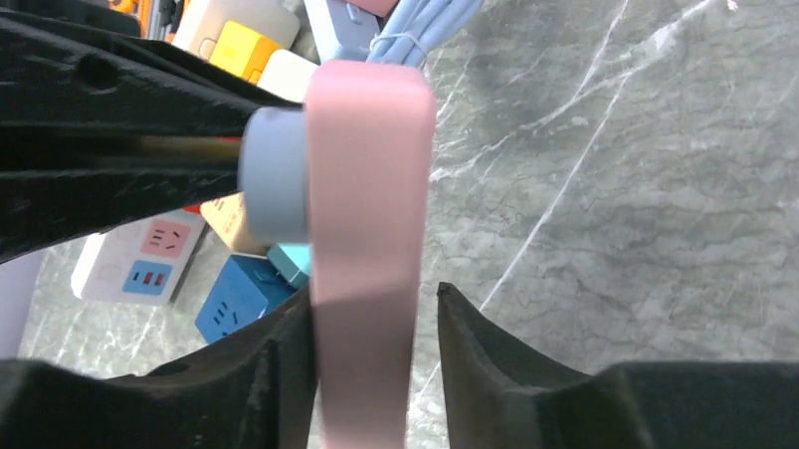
[request] Does the blue cube socket @ [251, 291] need to be pushed right or left to be horizontally centred in the photo?
[reply] right
[request] The pink socket @ [370, 105] doesn't move. Which direction in the frame, up or down, does the blue cube socket @ [251, 291] have to travel to reach it?
[reply] up
[request] Looking at the blue cube socket @ [251, 291], would the pink socket @ [370, 105] have to come closer to the camera or go farther from it to end up there?
[reply] farther
